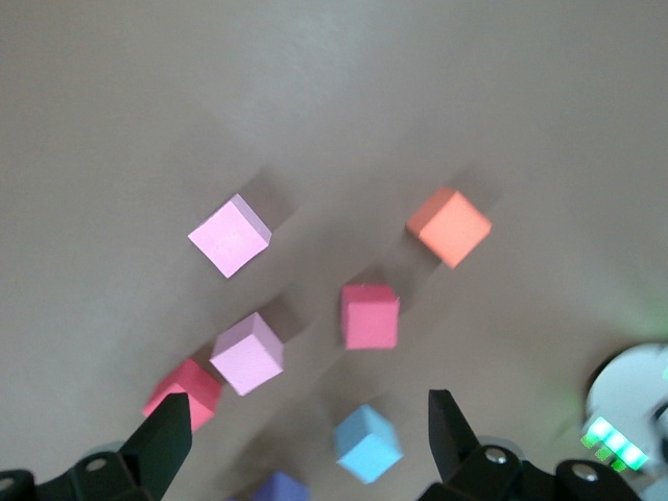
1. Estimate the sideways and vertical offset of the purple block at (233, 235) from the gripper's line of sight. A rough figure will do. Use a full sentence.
The sideways and vertical offset from the gripper's axis to the purple block at (233, 235) is 10 cm to the left and 5 cm up.
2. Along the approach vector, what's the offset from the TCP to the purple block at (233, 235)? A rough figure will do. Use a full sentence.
The along-axis distance from the fingertips to the purple block at (233, 235) works out to 27 cm.
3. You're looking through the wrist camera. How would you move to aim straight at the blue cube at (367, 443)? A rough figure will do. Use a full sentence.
To center the blue cube at (367, 443) on the tool axis, the gripper moves 5 cm to the right and 22 cm down.
